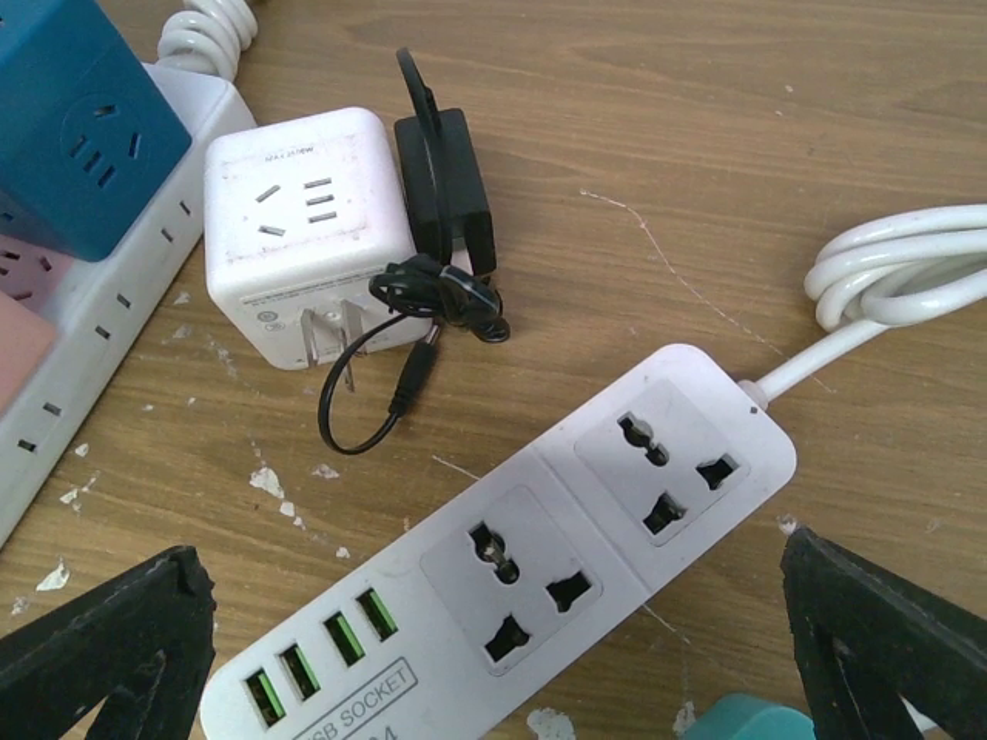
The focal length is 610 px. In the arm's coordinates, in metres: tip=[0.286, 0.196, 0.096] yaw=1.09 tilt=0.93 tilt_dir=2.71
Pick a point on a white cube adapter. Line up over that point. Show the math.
White cube adapter: at (306, 219)
Where the gripper would land: (514, 612)
Offset right in the picture ≈ -0.054 m
Offset up in the picture ≈ 0.098 m
Picture right, in the arm's axes = (cos(yaw), sin(yaw)) = (cos(1.09), sin(1.09)) = (0.462, 0.887)
Picture up, in the arm's axes = (-sin(yaw), cos(yaw)) = (-0.887, 0.462)
Move = offset right · picture right + offset up · picture up = -0.054 · (0.462, 0.887) + 0.098 · (-0.887, 0.462) = (-0.112, -0.003) m
Target = tip + move = (0.286, 0.196) + (-0.112, -0.003) = (0.174, 0.193) m
Distance to move = √((-0.112)² + (-0.003)²) = 0.112 m
Lined up before the move (within 0.02 m)? 0.112 ≥ 0.02, so no
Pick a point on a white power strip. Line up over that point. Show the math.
White power strip: at (429, 643)
Where the gripper would land: (514, 612)
Offset right in the picture ≈ -0.020 m
Offset up in the picture ≈ -0.007 m
Picture right, in the arm's axes = (cos(yaw), sin(yaw)) = (cos(1.09), sin(1.09)) = (0.462, 0.887)
Picture up, in the arm's axes = (-sin(yaw), cos(yaw)) = (-0.887, 0.462)
Move = offset right · picture right + offset up · picture up = -0.020 · (0.462, 0.887) + (-0.007) · (-0.887, 0.462) = (-0.003, -0.021) m
Target = tip + move = (0.286, 0.196) + (-0.003, -0.021) = (0.283, 0.175) m
Distance to move = √((-0.003)² + (-0.021)²) = 0.021 m
Lined up before the move (within 0.02 m)? 0.021 ≥ 0.02, so no
